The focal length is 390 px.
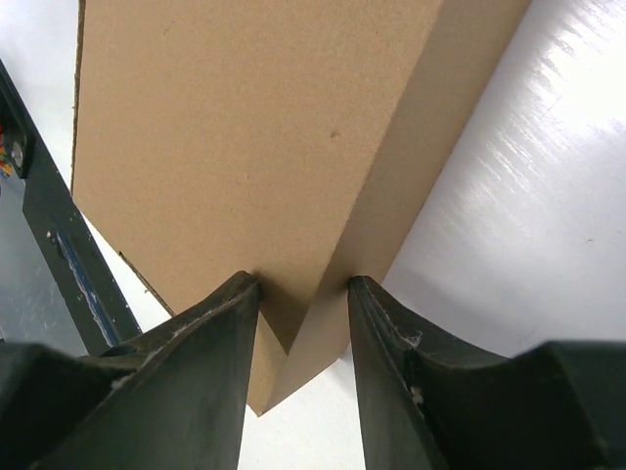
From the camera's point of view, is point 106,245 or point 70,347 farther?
point 70,347

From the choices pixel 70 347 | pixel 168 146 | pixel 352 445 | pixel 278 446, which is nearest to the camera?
pixel 168 146

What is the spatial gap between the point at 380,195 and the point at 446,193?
47 millimetres

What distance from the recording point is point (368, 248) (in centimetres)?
14.5

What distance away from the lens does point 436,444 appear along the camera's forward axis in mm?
58

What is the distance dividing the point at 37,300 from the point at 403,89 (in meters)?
0.600

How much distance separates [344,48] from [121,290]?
33.5 cm

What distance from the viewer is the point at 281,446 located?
253 mm

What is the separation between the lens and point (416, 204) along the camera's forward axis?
15.8cm

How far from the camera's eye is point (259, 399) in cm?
16.0

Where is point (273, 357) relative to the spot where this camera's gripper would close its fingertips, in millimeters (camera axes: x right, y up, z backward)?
(-12, -31, -1)

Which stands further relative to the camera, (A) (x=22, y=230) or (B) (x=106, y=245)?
(A) (x=22, y=230)

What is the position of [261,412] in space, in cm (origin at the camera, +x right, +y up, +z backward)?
(-2.1, -7.6, -16.2)

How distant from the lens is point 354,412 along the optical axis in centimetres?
20.8

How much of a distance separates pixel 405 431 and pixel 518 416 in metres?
0.033

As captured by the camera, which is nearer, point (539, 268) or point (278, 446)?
point (539, 268)

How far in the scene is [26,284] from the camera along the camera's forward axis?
54.7 cm

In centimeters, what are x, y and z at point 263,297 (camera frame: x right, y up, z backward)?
(-1.8, -2.5, -14.8)

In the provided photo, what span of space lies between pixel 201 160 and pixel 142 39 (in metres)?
0.064

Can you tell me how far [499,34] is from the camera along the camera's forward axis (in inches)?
4.95

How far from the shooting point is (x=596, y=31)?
12.1 cm

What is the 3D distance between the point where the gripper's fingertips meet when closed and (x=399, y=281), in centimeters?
5.3

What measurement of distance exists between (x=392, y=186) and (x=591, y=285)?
7.8 cm

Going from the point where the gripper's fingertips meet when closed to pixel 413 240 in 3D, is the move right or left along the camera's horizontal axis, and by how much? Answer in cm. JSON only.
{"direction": "right", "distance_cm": 4.8}

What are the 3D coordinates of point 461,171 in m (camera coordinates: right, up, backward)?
(0.060, 0.024, -0.153)

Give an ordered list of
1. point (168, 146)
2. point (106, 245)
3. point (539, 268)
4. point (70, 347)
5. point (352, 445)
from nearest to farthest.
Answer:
point (539, 268)
point (168, 146)
point (352, 445)
point (106, 245)
point (70, 347)

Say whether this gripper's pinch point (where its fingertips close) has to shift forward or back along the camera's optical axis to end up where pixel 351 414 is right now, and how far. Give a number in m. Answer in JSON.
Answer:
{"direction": "forward", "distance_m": 0.060}
